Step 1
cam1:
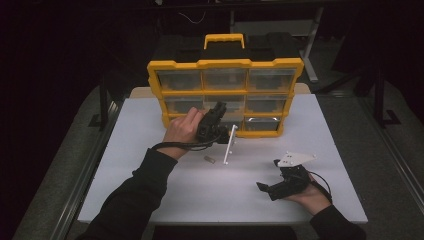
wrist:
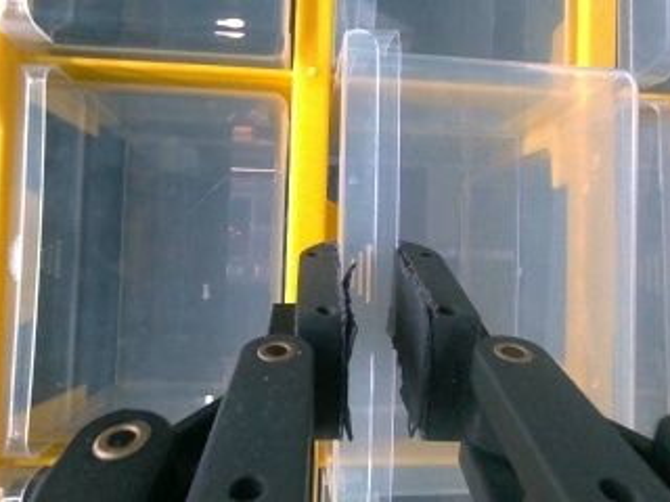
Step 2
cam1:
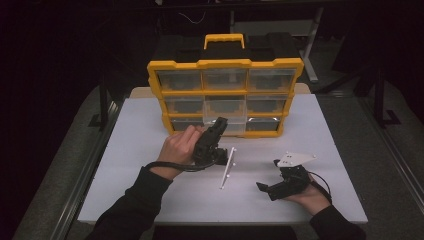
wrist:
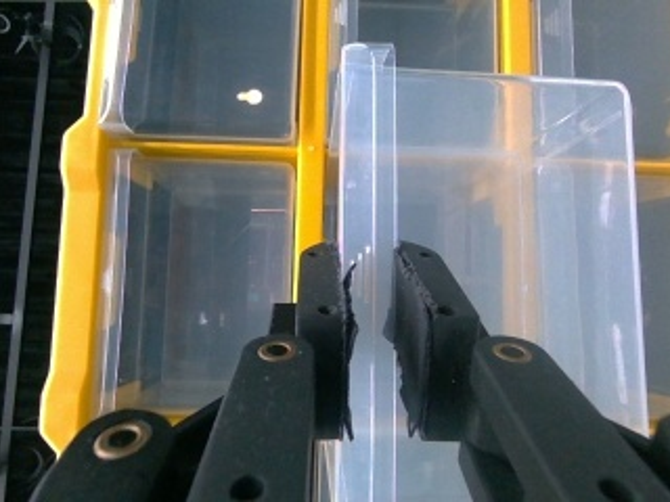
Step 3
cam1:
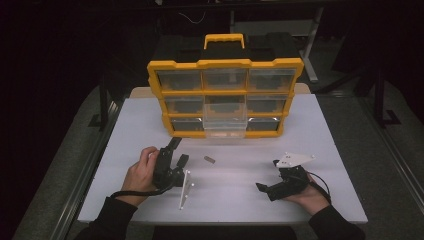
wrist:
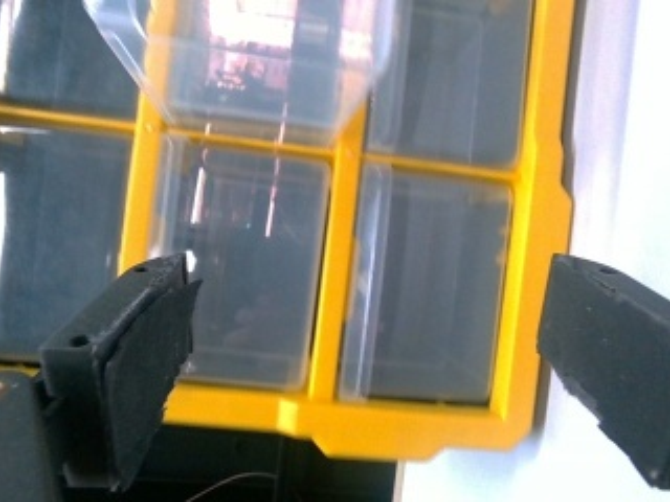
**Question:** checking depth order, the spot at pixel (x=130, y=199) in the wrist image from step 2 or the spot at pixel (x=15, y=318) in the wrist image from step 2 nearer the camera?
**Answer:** spot at pixel (x=130, y=199) in the wrist image from step 2

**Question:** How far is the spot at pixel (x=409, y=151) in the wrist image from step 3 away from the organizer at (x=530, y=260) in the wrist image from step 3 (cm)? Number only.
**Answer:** 8.0

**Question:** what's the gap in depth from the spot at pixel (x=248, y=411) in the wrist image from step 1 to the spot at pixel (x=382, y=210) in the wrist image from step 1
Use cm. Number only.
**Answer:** 3.2

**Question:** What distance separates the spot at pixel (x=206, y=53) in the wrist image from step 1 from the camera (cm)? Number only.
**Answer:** 14.1

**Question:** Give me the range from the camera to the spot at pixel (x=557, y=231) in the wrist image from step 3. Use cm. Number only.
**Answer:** 22.6

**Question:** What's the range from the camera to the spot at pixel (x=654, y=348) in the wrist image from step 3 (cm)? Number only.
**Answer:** 7.1

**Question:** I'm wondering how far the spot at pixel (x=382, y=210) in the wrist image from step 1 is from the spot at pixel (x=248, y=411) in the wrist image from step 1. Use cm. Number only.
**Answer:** 4.8

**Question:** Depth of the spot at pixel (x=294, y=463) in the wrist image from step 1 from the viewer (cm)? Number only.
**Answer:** 5.2

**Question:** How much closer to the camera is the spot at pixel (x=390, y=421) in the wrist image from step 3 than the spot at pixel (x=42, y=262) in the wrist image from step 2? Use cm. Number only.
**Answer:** 176.4

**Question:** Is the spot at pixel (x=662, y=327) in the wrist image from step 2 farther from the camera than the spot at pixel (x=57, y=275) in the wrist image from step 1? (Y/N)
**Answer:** Y.

